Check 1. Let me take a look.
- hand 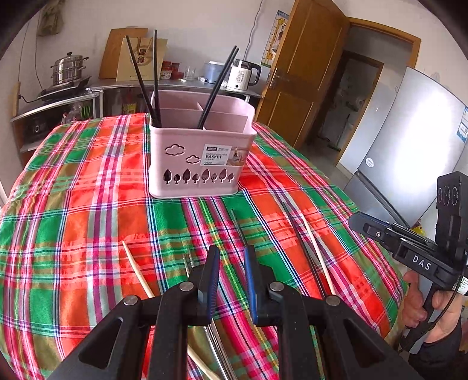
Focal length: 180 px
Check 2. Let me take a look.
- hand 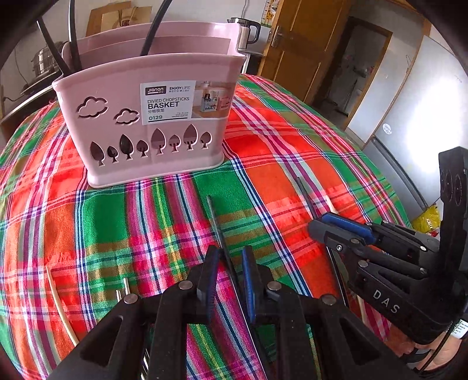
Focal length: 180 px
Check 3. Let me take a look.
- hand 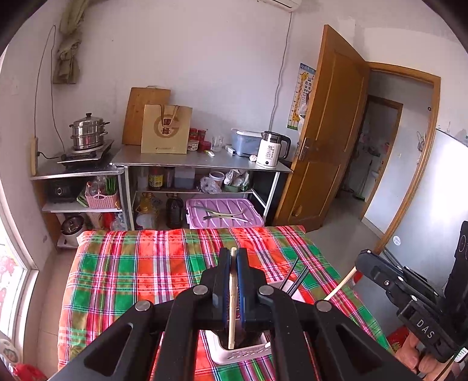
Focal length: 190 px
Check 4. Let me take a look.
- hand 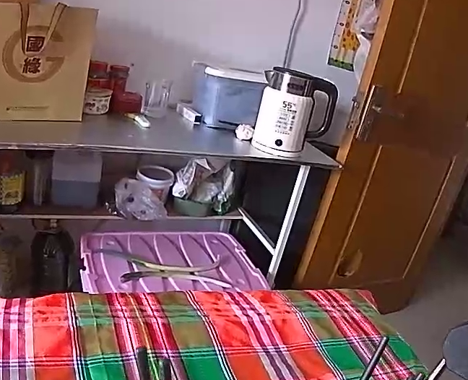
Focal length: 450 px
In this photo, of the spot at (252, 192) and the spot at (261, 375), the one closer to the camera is the spot at (261, 375).
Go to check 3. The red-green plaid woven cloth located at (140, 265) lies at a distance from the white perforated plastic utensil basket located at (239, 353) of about 32 centimetres.
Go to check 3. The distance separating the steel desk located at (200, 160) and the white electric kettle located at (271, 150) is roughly 47 centimetres.
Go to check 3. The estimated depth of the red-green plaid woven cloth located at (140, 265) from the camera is 40 centimetres.
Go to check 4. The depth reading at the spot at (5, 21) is 97 centimetres.
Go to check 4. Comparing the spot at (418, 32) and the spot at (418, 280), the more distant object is the spot at (418, 280).
